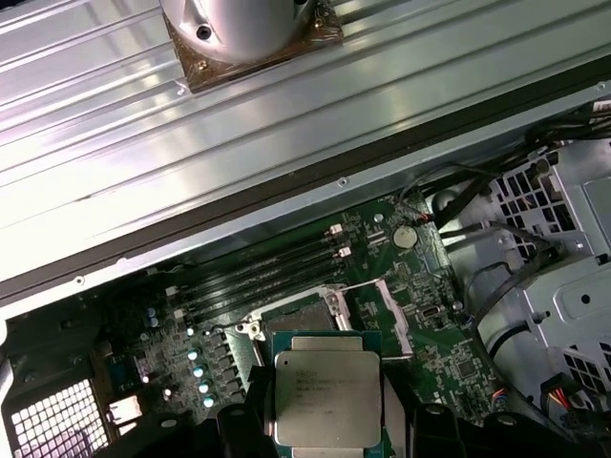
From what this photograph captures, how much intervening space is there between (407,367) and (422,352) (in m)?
0.018

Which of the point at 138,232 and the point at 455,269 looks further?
the point at 455,269

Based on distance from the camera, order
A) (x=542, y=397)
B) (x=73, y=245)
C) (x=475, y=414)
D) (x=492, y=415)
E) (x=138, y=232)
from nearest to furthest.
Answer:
(x=492, y=415) → (x=138, y=232) → (x=542, y=397) → (x=475, y=414) → (x=73, y=245)

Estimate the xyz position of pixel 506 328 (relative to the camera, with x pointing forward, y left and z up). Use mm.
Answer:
(332, -178, -84)

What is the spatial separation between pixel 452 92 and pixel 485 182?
0.315 feet

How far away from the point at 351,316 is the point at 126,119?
0.950 feet

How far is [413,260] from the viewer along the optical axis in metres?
0.328

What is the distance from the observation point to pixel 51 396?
24.9 centimetres

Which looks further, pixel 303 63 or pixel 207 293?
pixel 303 63

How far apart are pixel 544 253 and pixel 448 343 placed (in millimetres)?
110

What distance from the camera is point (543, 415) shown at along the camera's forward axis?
29.6cm

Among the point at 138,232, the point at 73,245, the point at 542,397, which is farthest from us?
the point at 73,245

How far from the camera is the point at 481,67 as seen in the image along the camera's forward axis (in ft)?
1.182

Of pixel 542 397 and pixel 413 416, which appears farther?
pixel 542 397

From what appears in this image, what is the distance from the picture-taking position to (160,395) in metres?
0.321

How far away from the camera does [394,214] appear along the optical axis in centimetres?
33.2

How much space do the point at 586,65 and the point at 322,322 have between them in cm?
24.5

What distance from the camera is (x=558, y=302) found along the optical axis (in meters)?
0.241

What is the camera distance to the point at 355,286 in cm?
32.7

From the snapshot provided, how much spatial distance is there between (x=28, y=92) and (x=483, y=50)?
0.451 m

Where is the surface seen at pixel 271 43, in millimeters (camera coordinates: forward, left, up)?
(351, 32, 179)

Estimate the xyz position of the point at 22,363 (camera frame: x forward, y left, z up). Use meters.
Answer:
(0.208, 0.158, -0.072)

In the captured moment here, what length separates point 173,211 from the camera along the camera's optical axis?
35.9 cm
